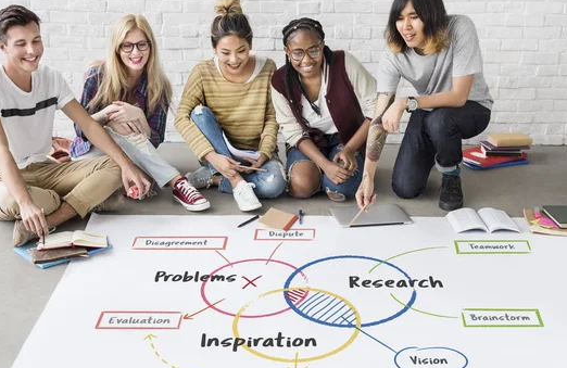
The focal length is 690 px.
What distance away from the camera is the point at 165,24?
3.72 metres

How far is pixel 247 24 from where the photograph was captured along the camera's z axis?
286 centimetres

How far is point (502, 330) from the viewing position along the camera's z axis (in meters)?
2.02

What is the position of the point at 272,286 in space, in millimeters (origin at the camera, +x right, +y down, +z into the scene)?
(-38, 337, 2274)

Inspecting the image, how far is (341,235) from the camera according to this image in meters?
2.65

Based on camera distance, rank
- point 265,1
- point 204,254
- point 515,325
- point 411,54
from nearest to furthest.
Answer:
point 515,325, point 204,254, point 411,54, point 265,1

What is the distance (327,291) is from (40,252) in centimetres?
105

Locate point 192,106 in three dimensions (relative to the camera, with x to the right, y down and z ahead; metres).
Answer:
(-0.41, -0.35, 3.10)

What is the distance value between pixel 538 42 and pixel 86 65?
2.46 m

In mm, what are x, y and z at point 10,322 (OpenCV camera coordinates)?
(-844, 430, 2112)

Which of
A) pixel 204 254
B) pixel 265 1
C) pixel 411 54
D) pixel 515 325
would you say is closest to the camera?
pixel 515 325

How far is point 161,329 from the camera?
2039 millimetres

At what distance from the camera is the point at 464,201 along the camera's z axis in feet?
9.98

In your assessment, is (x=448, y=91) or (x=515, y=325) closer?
(x=515, y=325)

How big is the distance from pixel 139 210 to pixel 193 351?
1145mm

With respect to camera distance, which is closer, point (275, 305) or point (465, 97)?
point (275, 305)

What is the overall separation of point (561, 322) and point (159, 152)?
2336mm

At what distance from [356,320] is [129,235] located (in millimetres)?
1032

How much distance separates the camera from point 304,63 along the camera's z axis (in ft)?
9.36

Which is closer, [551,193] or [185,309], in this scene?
[185,309]

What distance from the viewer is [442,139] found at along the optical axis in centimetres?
295

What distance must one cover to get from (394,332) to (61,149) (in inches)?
80.8

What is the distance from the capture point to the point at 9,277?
7.85 ft
